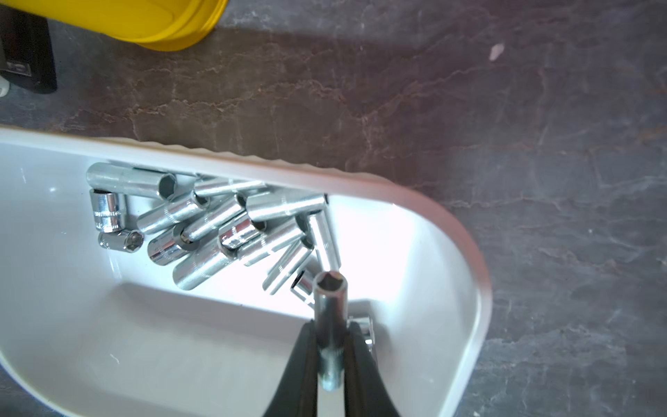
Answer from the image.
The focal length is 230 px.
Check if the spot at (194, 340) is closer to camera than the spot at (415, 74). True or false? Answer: false
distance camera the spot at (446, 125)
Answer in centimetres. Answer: approx. 12.8 centimeters
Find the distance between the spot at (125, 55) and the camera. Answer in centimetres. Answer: approx. 13.7 centimeters
